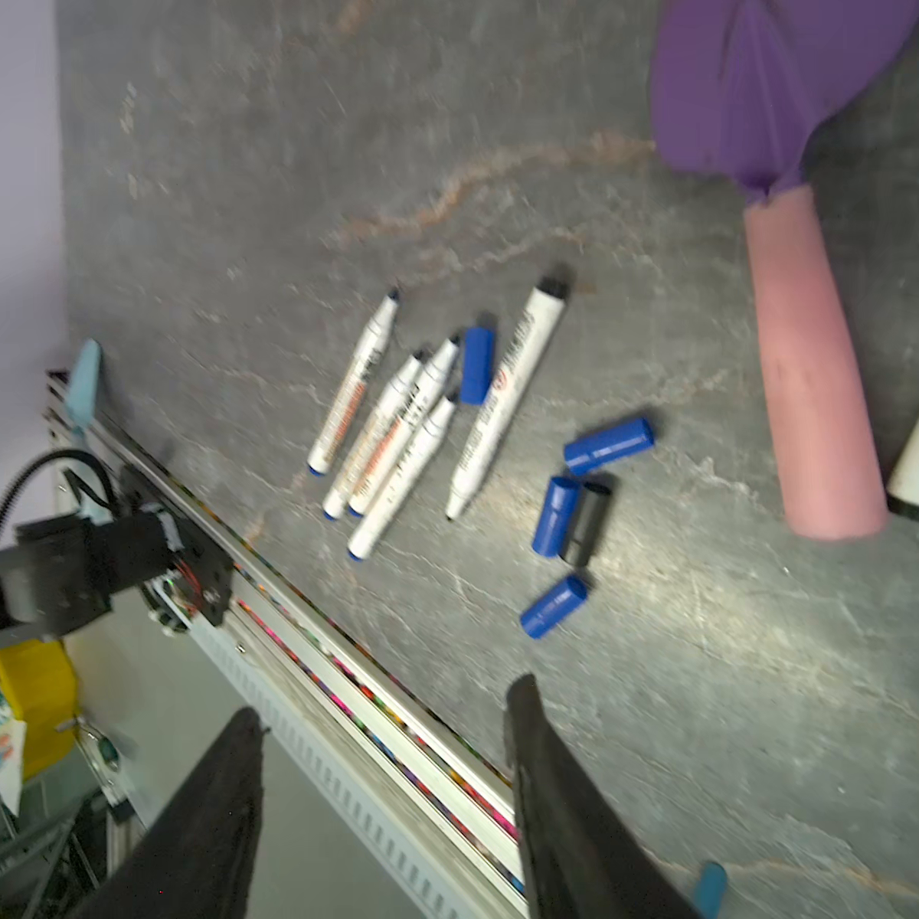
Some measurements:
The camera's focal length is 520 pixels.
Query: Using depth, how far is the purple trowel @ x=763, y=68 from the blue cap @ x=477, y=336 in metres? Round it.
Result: 0.13 m
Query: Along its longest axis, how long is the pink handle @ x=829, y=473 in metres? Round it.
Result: 0.10 m
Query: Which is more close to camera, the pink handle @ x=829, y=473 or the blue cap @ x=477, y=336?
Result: the pink handle
